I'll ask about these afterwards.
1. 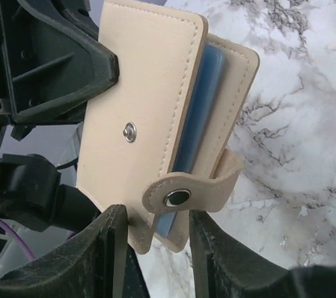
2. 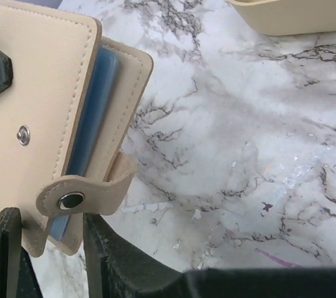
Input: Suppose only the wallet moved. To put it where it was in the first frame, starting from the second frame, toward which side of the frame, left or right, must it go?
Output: right
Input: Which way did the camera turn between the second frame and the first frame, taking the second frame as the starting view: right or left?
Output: left
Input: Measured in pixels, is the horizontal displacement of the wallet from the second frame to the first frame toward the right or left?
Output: right
